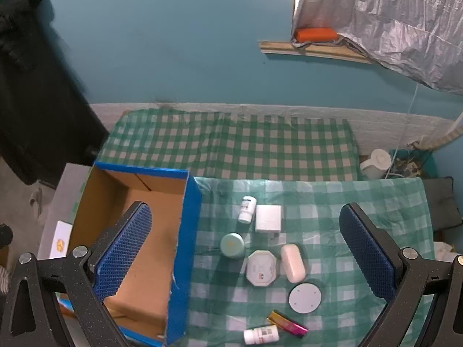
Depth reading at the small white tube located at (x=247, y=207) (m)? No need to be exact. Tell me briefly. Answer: Roughly 0.42 m from the viewpoint.
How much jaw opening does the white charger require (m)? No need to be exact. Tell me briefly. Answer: Close to 0.05 m.
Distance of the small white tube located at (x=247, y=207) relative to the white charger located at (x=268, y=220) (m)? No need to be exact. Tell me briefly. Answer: Just about 0.05 m.
